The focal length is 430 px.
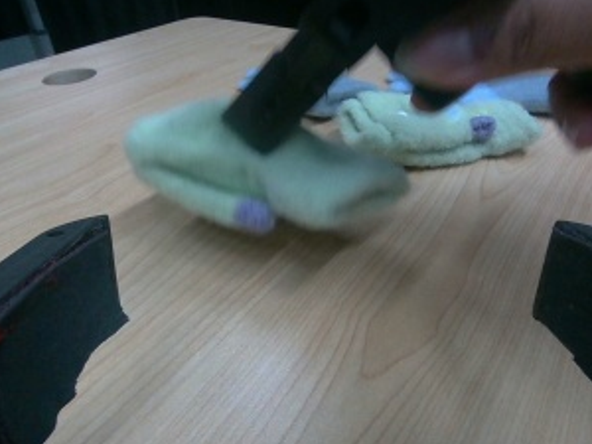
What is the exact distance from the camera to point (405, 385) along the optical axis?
0.14 meters

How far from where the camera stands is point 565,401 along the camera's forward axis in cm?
13.6

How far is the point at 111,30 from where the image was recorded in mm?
1555

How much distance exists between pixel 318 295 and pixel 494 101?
18.0 cm

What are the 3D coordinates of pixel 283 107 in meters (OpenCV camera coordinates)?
(-0.005, -0.040, 0.148)

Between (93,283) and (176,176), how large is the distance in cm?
10.0

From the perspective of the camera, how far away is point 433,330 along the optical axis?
0.523 feet

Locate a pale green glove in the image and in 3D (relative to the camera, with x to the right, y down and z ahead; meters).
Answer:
(302, 184), at (0.002, -0.014, 0.160)

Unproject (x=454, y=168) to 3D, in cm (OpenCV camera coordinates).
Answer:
(9.2, -3.1, 25.2)

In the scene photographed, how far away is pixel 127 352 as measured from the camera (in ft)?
0.51

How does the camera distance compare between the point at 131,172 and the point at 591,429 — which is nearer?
the point at 591,429

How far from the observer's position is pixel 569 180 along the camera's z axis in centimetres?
23.9

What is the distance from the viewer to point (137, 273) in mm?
187

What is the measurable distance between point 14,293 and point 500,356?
0.483ft

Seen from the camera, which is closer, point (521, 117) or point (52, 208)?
point (52, 208)

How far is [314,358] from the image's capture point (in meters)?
0.15

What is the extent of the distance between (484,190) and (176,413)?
0.19m

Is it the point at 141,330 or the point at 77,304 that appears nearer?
the point at 77,304
